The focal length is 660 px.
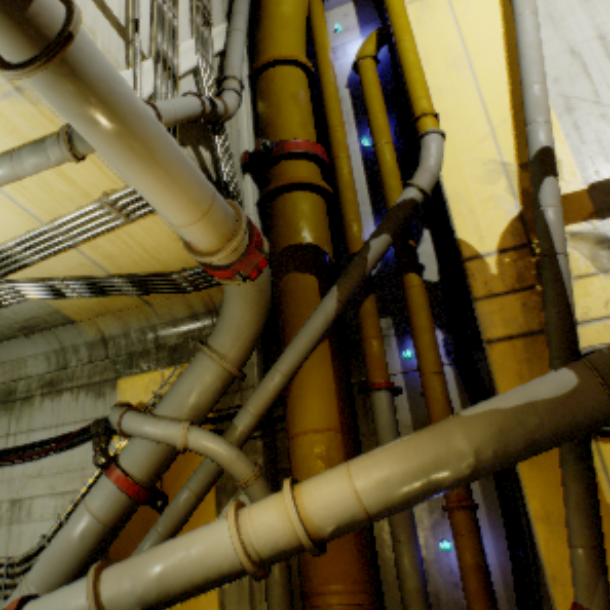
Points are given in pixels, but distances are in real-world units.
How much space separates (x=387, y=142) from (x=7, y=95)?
4865 mm

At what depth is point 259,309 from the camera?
267 inches

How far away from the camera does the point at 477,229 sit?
732cm

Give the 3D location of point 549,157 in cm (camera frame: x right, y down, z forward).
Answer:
(237, -150, 683)

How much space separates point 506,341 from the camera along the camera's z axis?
22.2ft

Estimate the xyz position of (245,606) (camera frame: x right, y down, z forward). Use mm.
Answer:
(-622, 2871, 6554)

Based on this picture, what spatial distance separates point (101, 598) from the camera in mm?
5728

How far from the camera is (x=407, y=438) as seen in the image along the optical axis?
553 centimetres

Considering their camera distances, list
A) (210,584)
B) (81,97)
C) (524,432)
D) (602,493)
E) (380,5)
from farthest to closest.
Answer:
(380,5) → (602,493) → (210,584) → (524,432) → (81,97)

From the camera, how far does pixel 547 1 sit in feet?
26.9

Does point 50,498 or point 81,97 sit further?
point 50,498

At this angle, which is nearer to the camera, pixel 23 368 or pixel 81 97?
pixel 81 97

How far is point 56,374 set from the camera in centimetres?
844

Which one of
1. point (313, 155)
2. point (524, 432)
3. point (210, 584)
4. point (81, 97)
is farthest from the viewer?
point (313, 155)

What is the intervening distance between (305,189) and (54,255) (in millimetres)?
3109

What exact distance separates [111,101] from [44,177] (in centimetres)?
171

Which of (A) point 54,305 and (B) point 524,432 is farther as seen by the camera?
(A) point 54,305

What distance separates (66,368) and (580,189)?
6.40 metres

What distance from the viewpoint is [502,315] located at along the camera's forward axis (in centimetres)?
687

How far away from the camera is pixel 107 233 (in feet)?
21.1

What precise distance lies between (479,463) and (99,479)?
14.3ft

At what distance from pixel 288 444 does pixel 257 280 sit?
1.76 m

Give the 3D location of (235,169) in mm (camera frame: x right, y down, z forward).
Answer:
(-913, -1724, 8125)
